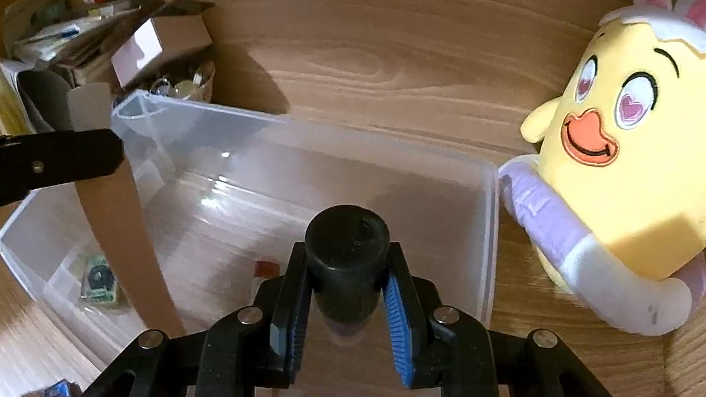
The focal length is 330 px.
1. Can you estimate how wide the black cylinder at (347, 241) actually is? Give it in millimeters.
23 mm
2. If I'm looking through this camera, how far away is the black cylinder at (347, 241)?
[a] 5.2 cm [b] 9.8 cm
[b] 9.8 cm
